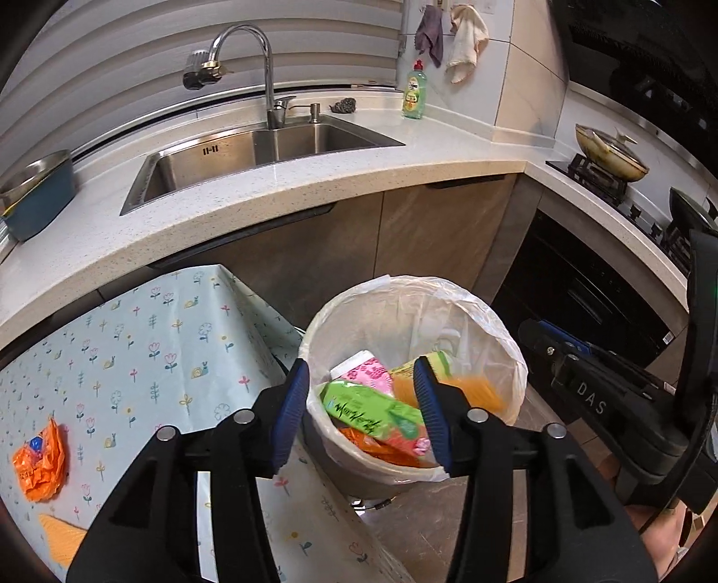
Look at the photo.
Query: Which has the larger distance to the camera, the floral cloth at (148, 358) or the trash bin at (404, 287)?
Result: Farther: the trash bin
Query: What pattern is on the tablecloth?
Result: Small flowers and snails
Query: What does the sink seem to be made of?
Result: The sink seems to be made of stainless steel.
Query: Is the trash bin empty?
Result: No, it has wrappers in it
